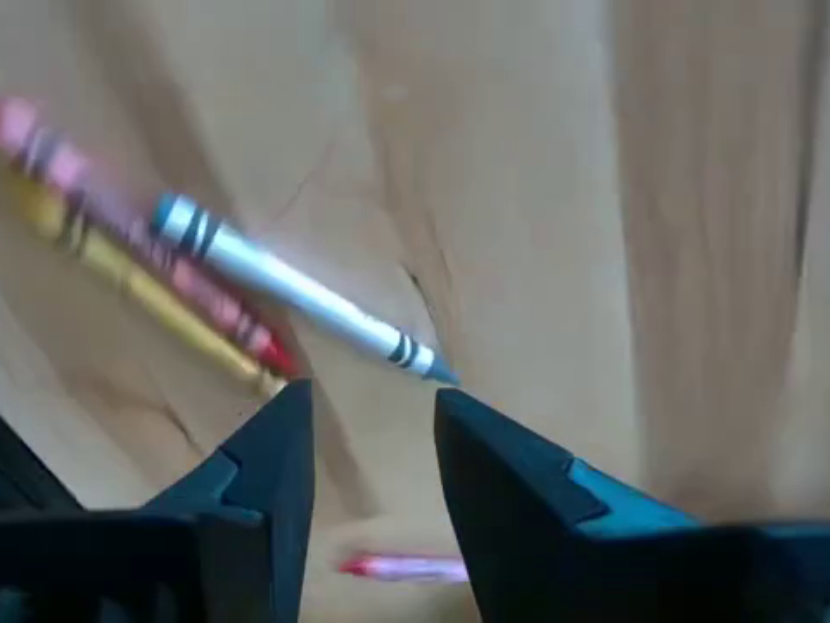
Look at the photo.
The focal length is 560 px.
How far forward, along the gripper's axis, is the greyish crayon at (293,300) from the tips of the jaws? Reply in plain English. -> Approximately 4.2cm.
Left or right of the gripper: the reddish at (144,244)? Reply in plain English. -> left
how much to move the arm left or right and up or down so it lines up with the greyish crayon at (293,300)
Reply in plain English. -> The offset is 2.2cm left and 0.8cm up.
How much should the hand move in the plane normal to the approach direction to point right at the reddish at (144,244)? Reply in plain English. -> Move 5.8cm left and 2.3cm up.
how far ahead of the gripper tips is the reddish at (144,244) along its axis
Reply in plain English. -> Approximately 3.9cm.
